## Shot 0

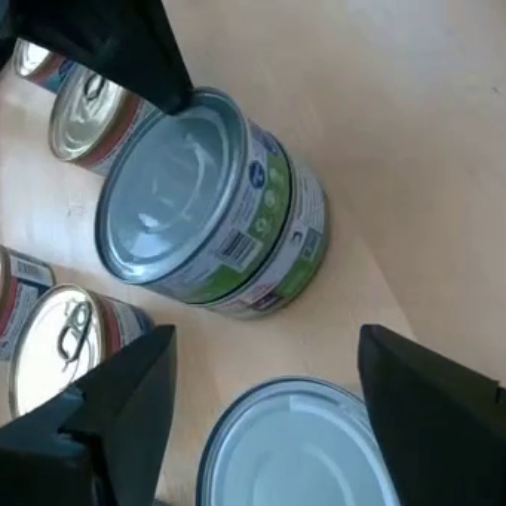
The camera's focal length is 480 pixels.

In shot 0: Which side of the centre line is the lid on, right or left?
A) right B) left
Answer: B)
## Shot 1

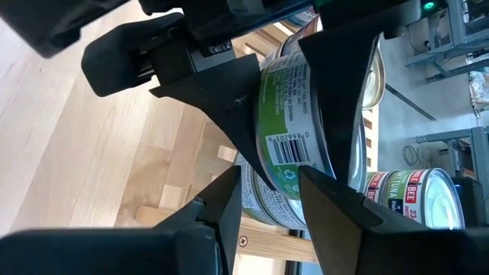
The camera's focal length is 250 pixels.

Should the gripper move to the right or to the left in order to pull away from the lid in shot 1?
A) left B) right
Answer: A)
